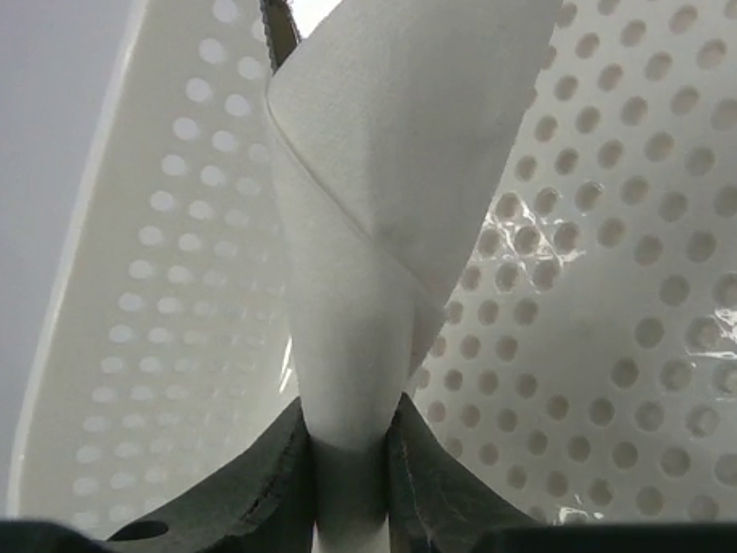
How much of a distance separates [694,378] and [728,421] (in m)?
0.012

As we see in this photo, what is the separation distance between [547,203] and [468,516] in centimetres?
12.6

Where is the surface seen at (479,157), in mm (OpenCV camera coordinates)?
(16, -17, 95)

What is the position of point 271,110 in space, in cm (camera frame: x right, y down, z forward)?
(-1.3, -2.3, 9.0)

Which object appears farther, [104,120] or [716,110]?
[104,120]

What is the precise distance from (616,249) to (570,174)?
0.084 feet

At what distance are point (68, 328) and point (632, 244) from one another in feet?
0.542

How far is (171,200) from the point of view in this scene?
0.195m

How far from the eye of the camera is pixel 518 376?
0.603ft

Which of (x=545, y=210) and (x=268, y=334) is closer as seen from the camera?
(x=545, y=210)

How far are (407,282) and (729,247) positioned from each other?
0.312 feet

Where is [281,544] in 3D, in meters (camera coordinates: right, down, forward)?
(-0.011, 0.034, 0.078)

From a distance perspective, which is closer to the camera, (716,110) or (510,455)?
(716,110)

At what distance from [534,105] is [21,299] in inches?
15.45

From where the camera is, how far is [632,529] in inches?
1.27

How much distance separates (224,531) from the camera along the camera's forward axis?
0.069 meters

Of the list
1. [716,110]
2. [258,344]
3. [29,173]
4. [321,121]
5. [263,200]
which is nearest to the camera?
[321,121]

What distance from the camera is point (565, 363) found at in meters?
0.175

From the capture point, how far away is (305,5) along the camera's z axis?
0.277 feet

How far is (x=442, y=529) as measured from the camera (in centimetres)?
6.9

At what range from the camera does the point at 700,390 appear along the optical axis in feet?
0.495

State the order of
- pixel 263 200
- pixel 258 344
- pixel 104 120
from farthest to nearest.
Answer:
pixel 258 344 → pixel 263 200 → pixel 104 120

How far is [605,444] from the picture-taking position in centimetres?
16.5
